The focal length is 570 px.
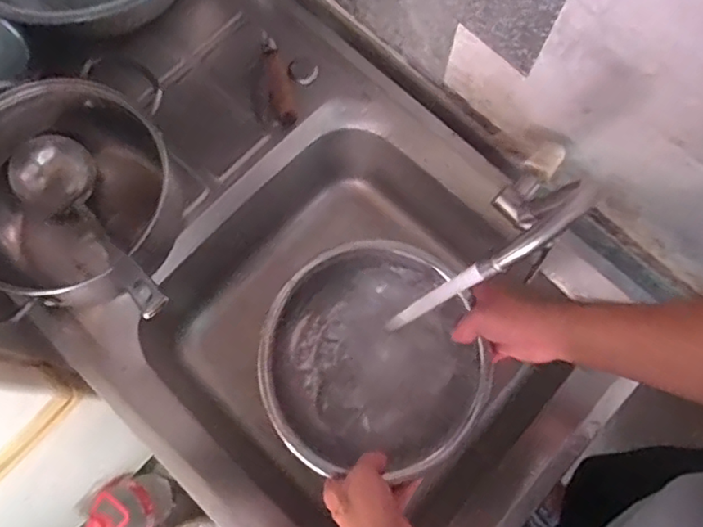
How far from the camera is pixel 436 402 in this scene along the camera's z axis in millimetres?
617

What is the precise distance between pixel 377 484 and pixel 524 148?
0.412m

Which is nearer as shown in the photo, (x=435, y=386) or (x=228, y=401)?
(x=435, y=386)

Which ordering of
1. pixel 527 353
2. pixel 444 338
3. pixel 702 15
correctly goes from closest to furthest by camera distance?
1. pixel 702 15
2. pixel 527 353
3. pixel 444 338

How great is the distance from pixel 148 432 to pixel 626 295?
0.545m

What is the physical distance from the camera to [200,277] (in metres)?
0.799

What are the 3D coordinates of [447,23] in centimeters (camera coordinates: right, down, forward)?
(10.3, -25.7, 61.2)

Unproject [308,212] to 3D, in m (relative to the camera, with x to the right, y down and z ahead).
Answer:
(-0.063, -0.074, 0.831)

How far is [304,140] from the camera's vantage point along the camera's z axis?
73.1 centimetres

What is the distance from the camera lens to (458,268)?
2.694ft

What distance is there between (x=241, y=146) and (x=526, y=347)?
1.386 ft

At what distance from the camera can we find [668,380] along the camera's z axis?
0.450m

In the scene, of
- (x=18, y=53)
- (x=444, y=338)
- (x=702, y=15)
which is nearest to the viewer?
(x=702, y=15)

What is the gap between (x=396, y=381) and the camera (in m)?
0.623

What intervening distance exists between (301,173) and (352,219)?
3.93 inches

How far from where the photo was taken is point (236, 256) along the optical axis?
0.819m

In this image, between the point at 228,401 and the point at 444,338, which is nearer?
the point at 444,338

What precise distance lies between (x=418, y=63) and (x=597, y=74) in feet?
0.858

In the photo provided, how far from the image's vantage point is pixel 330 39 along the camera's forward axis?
0.740m

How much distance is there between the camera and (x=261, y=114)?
0.720m

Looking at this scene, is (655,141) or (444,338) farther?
(444,338)

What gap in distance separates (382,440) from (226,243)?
0.365m

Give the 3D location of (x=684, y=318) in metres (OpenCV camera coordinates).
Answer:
(0.257, 0.043, 0.441)
